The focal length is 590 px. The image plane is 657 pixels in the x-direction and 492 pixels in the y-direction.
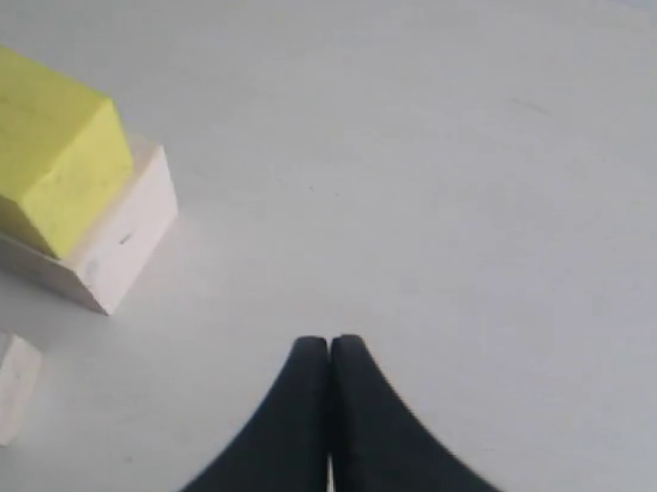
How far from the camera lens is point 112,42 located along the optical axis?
0.438 metres

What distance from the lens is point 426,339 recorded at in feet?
1.217

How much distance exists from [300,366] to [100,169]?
0.209 meters

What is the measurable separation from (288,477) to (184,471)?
281 mm

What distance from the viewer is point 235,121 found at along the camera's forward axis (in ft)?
1.380

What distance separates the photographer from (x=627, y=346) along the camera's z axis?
1.254ft

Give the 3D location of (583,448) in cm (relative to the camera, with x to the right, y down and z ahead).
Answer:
(14.8, 11.7, 35.4)

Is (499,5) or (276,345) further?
(499,5)

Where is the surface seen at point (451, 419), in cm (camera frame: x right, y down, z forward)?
(7.2, 10.1, 35.3)

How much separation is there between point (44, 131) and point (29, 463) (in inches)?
7.23

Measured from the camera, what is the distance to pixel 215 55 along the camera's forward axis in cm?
44.3

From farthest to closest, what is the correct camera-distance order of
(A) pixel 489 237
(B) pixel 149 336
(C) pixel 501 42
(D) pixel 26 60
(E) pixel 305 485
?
1. (C) pixel 501 42
2. (A) pixel 489 237
3. (B) pixel 149 336
4. (D) pixel 26 60
5. (E) pixel 305 485

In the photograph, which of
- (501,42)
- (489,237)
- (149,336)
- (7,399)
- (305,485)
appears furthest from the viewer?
(501,42)

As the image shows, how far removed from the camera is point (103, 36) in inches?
17.30

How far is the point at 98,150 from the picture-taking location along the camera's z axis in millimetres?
269

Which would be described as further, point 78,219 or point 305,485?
point 78,219

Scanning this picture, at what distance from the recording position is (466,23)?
48.6cm

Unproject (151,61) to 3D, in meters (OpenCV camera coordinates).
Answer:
(-0.132, -0.138, 0.435)

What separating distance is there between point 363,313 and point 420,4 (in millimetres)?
277

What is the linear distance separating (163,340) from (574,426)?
24.8 centimetres

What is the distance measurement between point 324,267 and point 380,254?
1.53 inches

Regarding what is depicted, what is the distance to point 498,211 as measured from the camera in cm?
41.4

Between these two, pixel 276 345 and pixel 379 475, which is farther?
pixel 276 345
